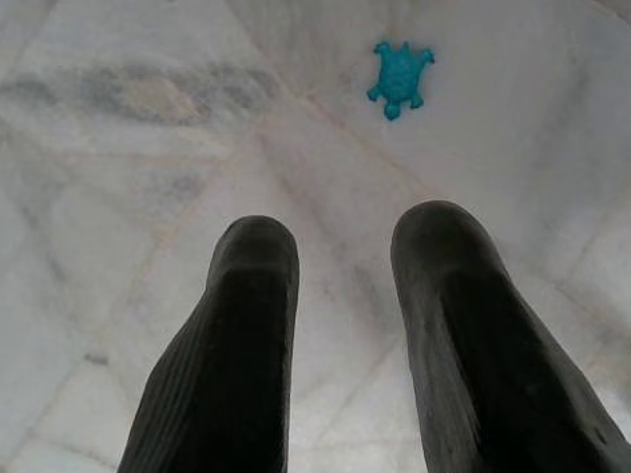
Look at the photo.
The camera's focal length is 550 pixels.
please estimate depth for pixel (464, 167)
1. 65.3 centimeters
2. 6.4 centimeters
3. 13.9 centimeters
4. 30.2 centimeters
1
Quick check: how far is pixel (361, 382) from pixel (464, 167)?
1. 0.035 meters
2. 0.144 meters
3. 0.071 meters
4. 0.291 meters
4
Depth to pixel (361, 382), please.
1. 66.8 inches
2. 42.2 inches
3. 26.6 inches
3
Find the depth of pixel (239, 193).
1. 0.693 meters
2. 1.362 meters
1
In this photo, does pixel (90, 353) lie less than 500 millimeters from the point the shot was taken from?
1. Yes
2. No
2
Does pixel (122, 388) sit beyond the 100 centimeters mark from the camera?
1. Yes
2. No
2
